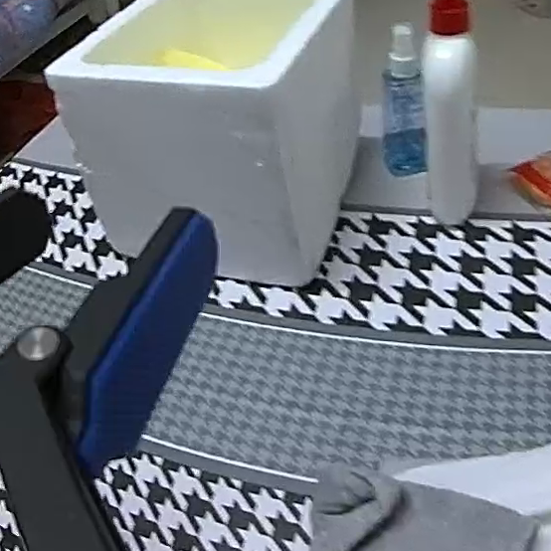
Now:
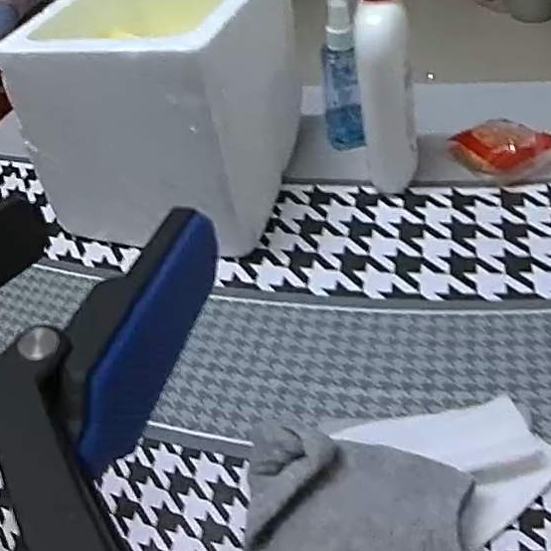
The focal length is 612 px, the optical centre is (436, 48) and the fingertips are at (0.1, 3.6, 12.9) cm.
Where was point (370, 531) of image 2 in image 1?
out of view
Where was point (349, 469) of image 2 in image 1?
[415, 512]
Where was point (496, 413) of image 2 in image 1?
out of view
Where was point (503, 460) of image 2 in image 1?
out of view
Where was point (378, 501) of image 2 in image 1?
[445, 545]
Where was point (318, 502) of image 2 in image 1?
[385, 545]
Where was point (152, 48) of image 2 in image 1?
[220, 82]
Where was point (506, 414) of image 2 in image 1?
out of view
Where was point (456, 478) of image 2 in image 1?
[520, 522]
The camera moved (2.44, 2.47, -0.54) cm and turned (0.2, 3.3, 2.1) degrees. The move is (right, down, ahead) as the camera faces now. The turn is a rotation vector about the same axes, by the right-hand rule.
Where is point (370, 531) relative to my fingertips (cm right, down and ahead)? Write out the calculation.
Same point in image 1: out of view, so can't triangulate
Depth by eye: about 18.8 cm
Right of the camera: about -2.7 cm
Down from the camera: about 19.5 cm
From the fingertips = (right, down, depth) - fingertips = (-2.7, 19.5, 18.8) - (0.1, 3.6, 12.9) = (-2.8, 15.9, 5.9) cm
If I closed now, would that point be between the fingertips? no
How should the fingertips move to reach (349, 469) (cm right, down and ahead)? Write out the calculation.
Same point in image 1: (415, 512)
Lens distortion: too large to triangulate
Depth by eye: about 22.0 cm
Right of the camera: about -3.8 cm
Down from the camera: about 18.5 cm
From the fingertips = (right, down, depth) - fingertips = (-3.8, 18.5, 22.0) - (0.1, 3.6, 12.9) = (-3.9, 14.9, 9.1) cm
If I closed now, would that point be between the fingertips? no
